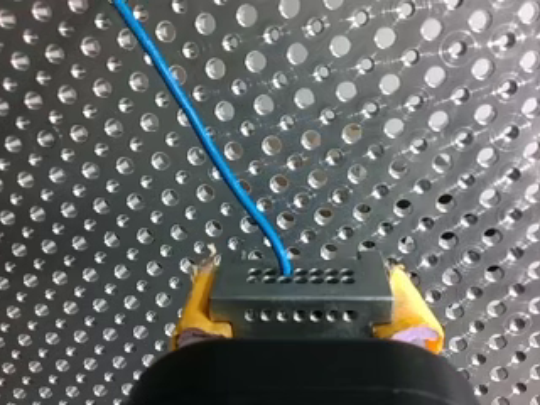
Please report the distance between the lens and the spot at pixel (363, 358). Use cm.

8.7 cm

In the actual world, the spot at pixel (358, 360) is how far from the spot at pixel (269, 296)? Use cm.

3.8 cm

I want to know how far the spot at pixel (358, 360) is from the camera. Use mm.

87 mm

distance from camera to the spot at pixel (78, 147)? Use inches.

10.8 in

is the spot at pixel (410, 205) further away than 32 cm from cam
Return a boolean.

false

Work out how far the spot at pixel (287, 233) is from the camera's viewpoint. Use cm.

26.6 cm

